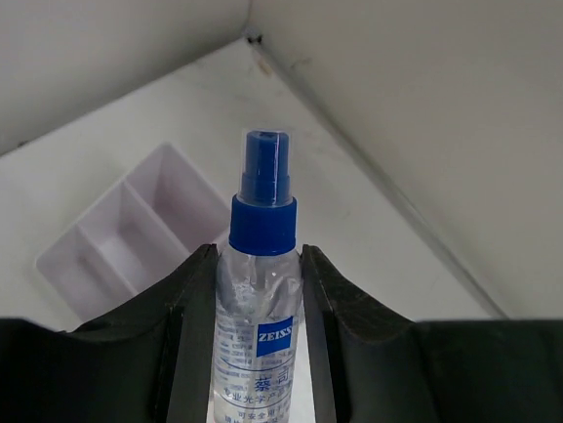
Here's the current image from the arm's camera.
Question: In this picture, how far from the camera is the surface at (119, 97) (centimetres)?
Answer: about 50.8 cm

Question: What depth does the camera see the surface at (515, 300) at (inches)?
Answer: about 20.0 in

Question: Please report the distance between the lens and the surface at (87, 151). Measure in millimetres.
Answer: about 435 mm

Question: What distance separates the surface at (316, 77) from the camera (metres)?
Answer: about 0.550 m

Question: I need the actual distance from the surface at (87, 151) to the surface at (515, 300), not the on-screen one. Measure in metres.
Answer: about 0.573 m

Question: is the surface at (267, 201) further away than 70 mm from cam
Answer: yes

